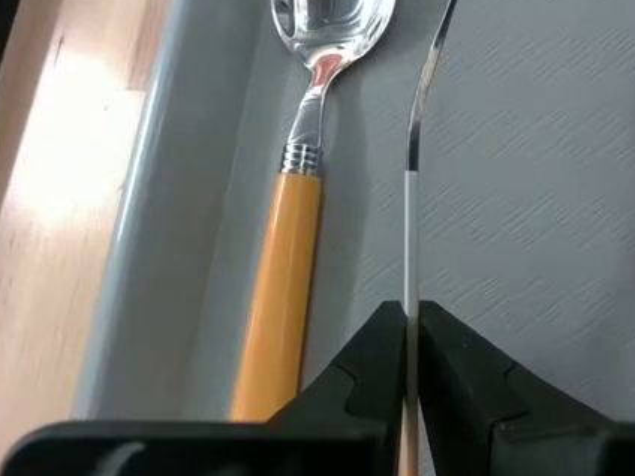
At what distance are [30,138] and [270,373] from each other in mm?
132

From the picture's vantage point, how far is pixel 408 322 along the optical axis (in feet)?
0.303

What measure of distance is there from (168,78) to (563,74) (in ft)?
0.352

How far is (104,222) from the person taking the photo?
166 millimetres

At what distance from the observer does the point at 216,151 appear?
0.485 feet

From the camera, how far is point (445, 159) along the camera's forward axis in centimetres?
12.1

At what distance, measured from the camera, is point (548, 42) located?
116mm

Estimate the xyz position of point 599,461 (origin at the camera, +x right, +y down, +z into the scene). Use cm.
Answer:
(2.2, 1.8, 3.6)

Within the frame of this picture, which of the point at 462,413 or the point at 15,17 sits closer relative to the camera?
the point at 462,413

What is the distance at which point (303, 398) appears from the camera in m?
0.064

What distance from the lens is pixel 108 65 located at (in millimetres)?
178

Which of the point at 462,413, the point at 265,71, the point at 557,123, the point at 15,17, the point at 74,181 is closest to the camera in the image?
the point at 462,413

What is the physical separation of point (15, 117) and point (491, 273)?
0.180m

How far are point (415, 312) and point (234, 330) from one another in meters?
0.059

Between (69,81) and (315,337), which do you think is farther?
(69,81)

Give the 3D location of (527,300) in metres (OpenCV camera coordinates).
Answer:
(0.049, 0.015, 0.109)

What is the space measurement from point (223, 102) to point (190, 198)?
3.1cm

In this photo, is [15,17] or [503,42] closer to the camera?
[503,42]

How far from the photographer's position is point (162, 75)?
0.143m

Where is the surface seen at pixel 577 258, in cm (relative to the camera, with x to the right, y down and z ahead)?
(6.0, 0.5, 10.6)

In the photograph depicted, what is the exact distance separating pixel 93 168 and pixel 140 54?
0.042 metres

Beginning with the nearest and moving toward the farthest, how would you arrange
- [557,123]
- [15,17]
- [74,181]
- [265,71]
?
[557,123]
[265,71]
[74,181]
[15,17]

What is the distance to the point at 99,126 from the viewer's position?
174 mm
